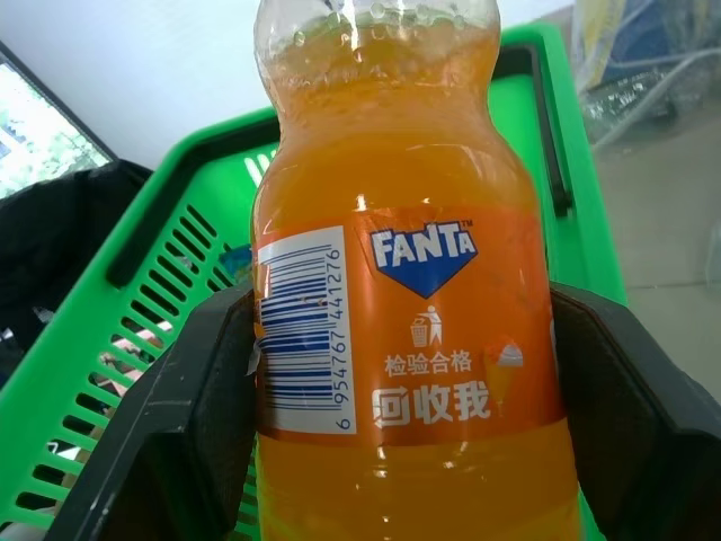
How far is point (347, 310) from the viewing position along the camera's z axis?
0.231 ft

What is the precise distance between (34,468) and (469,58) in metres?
0.285

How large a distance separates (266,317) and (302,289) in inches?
0.41

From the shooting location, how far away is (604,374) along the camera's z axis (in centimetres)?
6.9

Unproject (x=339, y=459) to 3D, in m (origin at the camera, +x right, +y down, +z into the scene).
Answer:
(-0.003, 0.029, 0.068)

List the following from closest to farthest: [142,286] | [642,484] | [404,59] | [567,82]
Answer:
[642,484], [404,59], [567,82], [142,286]

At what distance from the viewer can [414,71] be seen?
85 millimetres

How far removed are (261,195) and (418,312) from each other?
44 mm

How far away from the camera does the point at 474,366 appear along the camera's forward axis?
0.224ft

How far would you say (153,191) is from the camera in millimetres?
347

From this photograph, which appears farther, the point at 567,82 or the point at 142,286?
the point at 142,286

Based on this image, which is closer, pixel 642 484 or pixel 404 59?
pixel 642 484

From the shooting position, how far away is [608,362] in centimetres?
6.8

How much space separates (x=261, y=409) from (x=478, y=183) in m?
0.055

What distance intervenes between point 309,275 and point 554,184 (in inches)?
5.62

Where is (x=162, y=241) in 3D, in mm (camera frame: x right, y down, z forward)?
(-151, -23, 337)

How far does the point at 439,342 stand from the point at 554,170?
0.477 ft

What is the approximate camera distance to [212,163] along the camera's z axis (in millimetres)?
371

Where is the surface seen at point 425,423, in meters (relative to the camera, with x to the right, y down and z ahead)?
(0.010, 0.023, 0.066)

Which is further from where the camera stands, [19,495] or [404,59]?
[19,495]

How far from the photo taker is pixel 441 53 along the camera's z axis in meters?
0.087

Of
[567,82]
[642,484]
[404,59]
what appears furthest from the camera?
[567,82]

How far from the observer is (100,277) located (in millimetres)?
295
